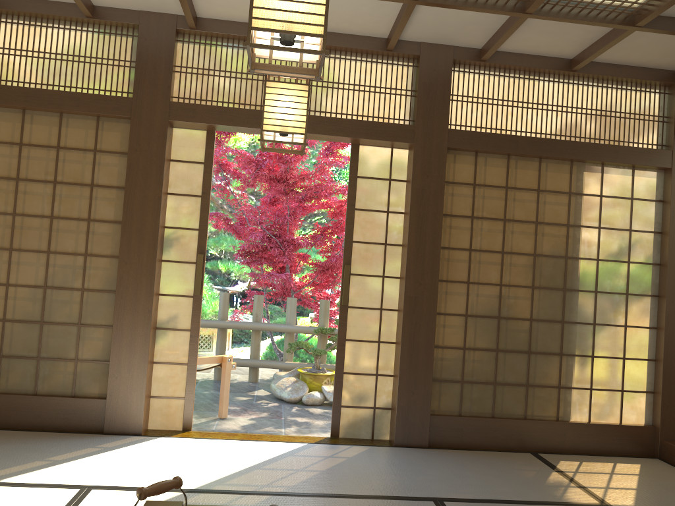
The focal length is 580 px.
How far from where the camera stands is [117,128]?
422 cm

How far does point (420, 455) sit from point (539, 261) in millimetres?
1722

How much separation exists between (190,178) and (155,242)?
572 millimetres

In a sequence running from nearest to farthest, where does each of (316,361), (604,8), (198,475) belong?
(198,475) < (604,8) < (316,361)

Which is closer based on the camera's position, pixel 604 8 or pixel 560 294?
pixel 604 8

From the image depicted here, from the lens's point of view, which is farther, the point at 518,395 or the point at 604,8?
the point at 518,395

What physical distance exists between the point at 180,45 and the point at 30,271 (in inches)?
76.5

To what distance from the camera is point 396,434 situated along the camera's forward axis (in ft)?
13.9

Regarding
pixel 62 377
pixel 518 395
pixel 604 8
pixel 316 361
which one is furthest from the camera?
pixel 316 361

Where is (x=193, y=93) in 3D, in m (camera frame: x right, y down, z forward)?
(-1.05, -1.17, 4.28)

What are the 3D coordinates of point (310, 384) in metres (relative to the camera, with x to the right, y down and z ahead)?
(-0.28, 1.40, 6.21)

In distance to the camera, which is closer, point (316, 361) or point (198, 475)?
point (198, 475)

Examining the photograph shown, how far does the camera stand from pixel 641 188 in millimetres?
4603

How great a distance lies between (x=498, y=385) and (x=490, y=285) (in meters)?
0.76

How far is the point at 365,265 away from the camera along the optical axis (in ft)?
14.7

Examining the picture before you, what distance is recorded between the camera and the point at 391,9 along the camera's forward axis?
3884mm

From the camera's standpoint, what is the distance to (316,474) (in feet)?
11.5

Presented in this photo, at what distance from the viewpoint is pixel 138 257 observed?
13.5ft

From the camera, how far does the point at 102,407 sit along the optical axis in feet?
13.4

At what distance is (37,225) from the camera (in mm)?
4138

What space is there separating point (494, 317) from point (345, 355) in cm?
117

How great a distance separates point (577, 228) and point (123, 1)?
3.72 meters

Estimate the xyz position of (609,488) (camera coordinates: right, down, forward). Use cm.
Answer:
(169, 147, 364)
